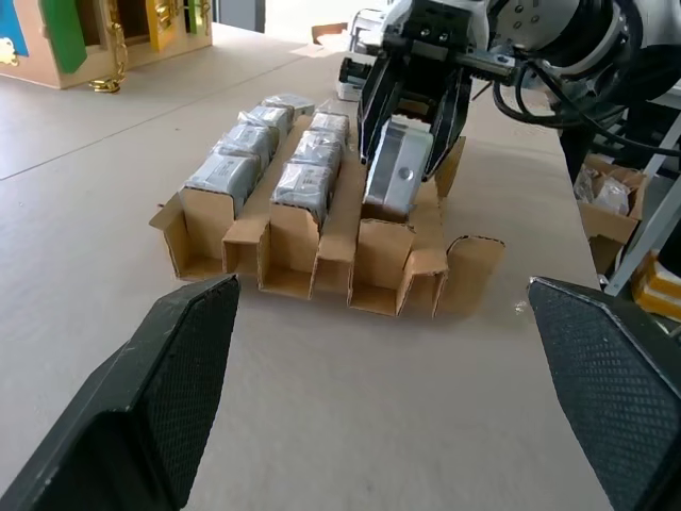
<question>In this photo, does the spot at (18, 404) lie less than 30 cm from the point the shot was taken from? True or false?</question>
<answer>True</answer>
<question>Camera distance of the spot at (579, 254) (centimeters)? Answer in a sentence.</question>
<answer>Along the camera's viewing axis, the spot at (579, 254) is 28.9 cm out.</answer>
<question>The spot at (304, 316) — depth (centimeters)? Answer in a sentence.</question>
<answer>The spot at (304, 316) has a depth from the camera of 21.0 cm.</answer>
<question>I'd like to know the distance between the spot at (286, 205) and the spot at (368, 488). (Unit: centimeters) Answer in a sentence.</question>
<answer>Measured in 3D, the distance from the spot at (286, 205) to the spot at (368, 488) is 12.9 cm.</answer>
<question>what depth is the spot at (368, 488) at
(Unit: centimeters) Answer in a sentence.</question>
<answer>The depth of the spot at (368, 488) is 14.6 cm.</answer>
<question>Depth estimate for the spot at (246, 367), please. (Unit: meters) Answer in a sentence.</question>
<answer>Relative to the camera, the spot at (246, 367) sits at a depth of 0.180 m.</answer>
